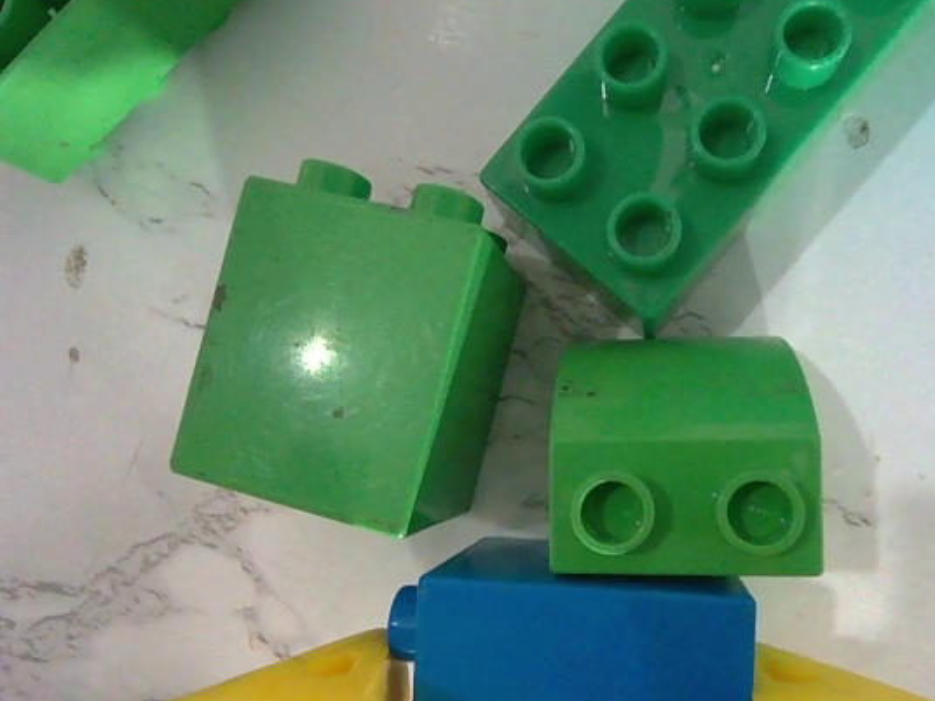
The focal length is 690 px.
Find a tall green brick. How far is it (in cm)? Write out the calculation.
Position in the image: (342, 396)
Edge pixels: (313, 511), (391, 207)
Size in the image = √((391 − 313)² + (511 − 207)²) = 314 px
Real size ≈ 3.7 cm
Distance from the camera = focal length × real size ÷ size in the image = 690 × 3.7 ÷ 314 = 8.1 cm
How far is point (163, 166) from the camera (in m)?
0.121
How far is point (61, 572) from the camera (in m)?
0.119
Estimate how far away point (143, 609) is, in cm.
11.7
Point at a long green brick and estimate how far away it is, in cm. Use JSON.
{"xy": [672, 122], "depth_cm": 8.9}
